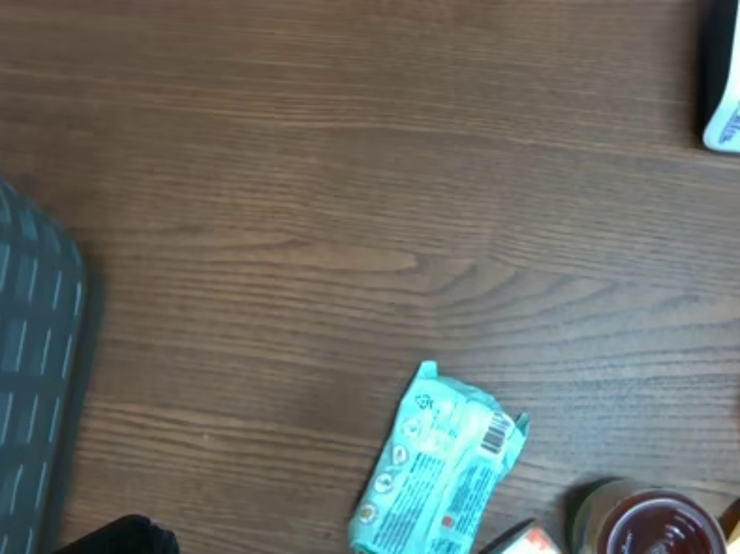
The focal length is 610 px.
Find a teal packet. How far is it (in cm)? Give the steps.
Pixel: (457, 440)
Edge pixels: (380, 457), (485, 508)
Size in the image = √((485 − 380)² + (508 − 457)²) = 117 px
True size ≈ 6.8 cm
Distance from the camera = focal length × true size ÷ size in the image = 610 × 6.8 ÷ 117 = 35.5 cm
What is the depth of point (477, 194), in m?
0.413
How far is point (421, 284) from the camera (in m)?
0.403
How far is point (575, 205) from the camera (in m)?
0.411
